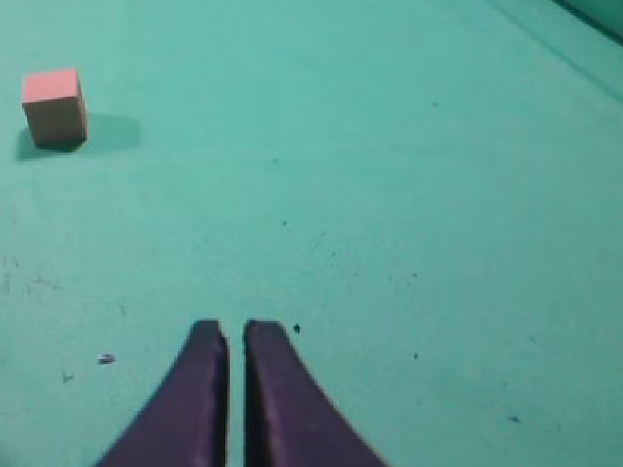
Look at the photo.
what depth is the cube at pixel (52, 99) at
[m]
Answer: 0.394
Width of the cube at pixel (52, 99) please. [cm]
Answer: 3.2
